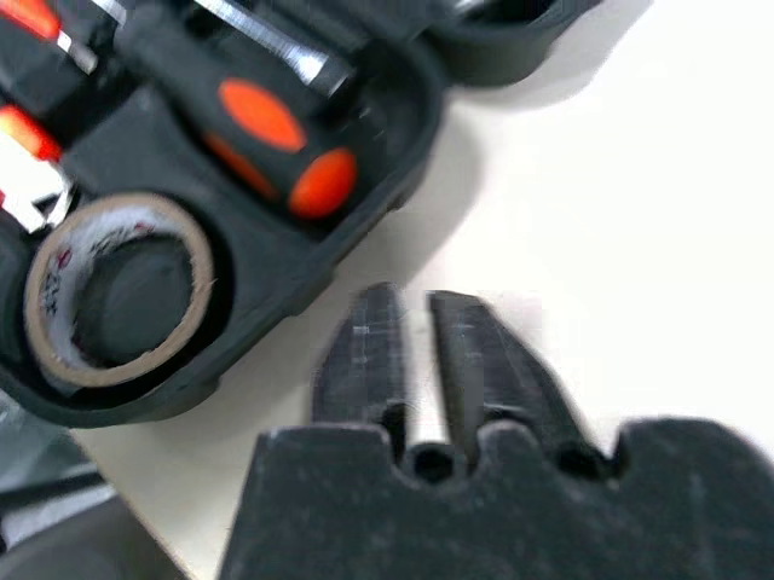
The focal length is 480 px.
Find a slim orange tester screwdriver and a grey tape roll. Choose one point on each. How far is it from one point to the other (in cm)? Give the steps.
Slim orange tester screwdriver: at (272, 148), depth ≈ 13.0 cm
Grey tape roll: at (116, 220), depth ≈ 13.7 cm
Difference across the image ≈ 5.0 cm
Depth difference = 13.7 − 13.0 = 0.7 cm
Distance = √(difference across the image² + depth difference²) = √(5.0² + 0.7²) = 5.0 cm
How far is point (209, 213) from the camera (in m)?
0.139
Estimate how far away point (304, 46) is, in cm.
15.4
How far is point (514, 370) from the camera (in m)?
0.074
